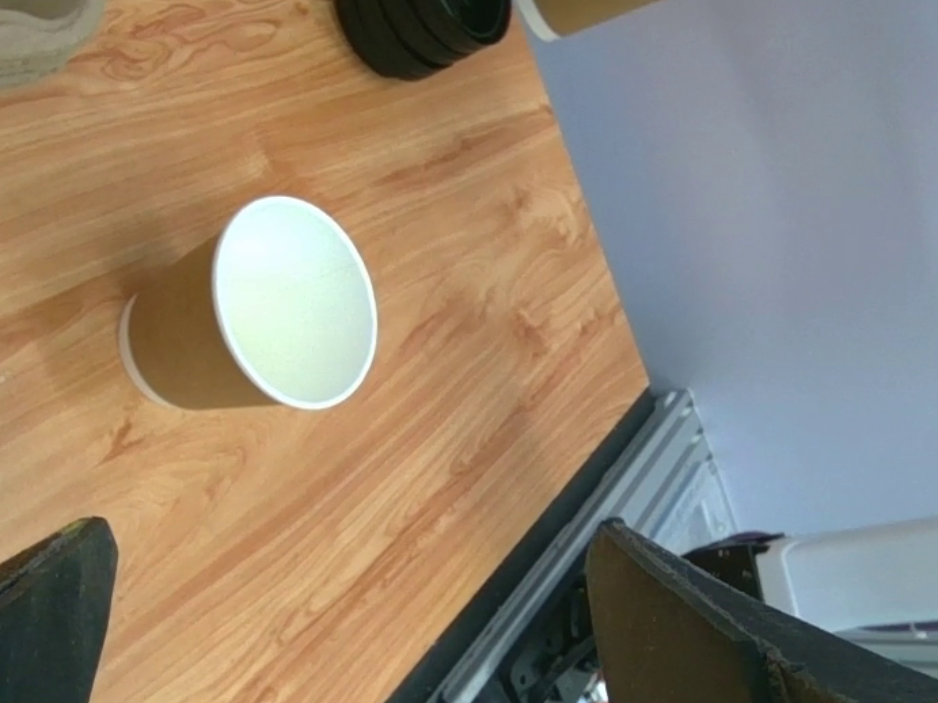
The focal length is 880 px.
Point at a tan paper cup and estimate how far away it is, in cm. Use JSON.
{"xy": [200, 354], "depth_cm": 34.9}
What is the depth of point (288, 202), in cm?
36.1
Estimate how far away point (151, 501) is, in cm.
40.5
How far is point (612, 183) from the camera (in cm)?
79.2
